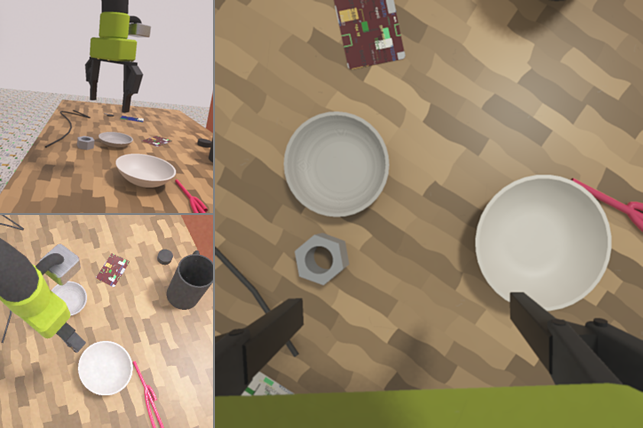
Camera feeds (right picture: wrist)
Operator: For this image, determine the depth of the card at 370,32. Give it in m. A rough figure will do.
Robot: Close to 0.27 m.
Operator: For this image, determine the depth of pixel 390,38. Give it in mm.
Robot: About 267 mm from the camera.
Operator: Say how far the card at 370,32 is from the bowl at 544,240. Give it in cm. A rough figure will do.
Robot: roughly 25 cm
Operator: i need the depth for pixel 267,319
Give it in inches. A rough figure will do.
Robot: Pixel 267,319 sits about 5 in away.
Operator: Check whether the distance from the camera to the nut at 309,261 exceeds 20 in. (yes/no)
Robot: No.
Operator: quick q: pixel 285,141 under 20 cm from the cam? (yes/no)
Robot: No.
